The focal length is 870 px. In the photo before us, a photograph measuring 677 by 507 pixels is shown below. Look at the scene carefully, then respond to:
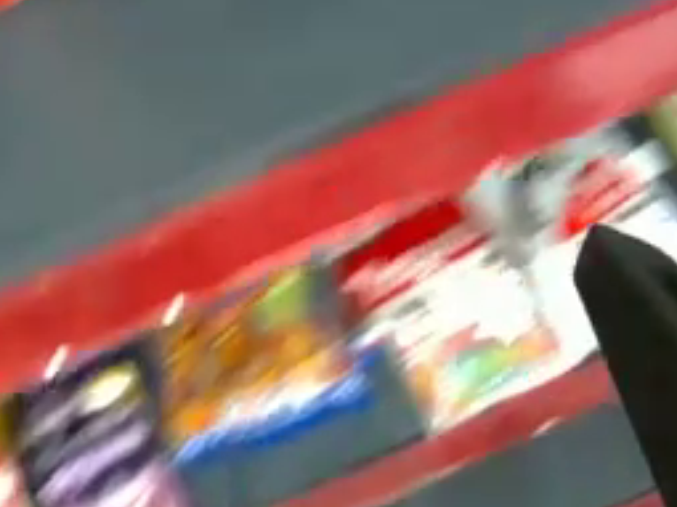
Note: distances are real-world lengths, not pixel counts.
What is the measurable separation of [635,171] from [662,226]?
0.168 ft

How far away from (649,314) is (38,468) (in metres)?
0.663

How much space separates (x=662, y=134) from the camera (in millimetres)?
820

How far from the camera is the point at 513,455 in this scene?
1083mm

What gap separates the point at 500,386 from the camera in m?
0.705

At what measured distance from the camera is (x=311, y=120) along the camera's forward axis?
0.342m

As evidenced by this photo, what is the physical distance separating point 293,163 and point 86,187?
3.26 inches

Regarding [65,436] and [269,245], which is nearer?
[269,245]

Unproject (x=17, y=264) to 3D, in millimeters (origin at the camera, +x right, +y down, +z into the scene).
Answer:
(-124, 4, 318)

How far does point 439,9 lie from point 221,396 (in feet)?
1.334

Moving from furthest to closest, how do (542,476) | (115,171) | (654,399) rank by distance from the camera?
(542,476) > (115,171) > (654,399)

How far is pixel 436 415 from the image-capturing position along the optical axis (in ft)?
2.295

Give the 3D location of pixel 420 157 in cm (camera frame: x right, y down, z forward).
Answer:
(3.0, -3.7, 35.3)

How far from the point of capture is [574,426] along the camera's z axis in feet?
3.599

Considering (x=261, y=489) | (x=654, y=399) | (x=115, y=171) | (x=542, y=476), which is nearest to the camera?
(x=654, y=399)

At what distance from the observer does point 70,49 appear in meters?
0.380

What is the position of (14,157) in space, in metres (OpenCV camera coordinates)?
(-0.137, -0.041, 0.350)

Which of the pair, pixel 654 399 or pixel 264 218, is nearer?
pixel 654 399

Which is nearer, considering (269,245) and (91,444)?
(269,245)

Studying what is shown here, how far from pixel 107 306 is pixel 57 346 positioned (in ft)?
0.087

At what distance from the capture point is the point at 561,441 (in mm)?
1090

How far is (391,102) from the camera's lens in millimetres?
344
